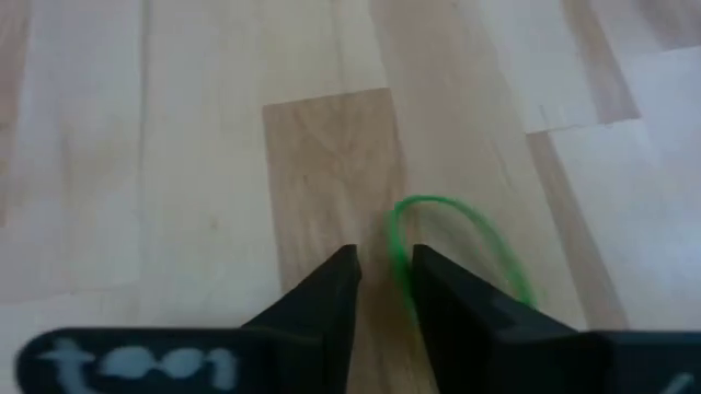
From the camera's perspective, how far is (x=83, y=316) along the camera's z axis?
0.100 m

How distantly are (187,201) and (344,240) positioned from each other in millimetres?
49

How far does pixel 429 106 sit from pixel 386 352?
0.249ft

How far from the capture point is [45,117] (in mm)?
115

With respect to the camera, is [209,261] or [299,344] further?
[209,261]

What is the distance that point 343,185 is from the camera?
0.356 ft

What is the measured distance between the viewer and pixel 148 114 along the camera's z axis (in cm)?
11.5

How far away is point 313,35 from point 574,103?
8.9 centimetres

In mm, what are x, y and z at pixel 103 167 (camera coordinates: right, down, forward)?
(-79, -10, 111)

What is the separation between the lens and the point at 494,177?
0.355 ft

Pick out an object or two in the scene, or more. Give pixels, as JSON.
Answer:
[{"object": "flat green band", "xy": [460, 236]}]

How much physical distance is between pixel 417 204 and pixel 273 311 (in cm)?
5.7

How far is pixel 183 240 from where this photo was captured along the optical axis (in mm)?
105

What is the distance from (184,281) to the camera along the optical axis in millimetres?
102

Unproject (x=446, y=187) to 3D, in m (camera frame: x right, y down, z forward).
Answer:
(0.028, -0.004, 0.108)

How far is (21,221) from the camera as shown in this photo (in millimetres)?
107

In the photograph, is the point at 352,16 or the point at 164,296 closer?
the point at 164,296
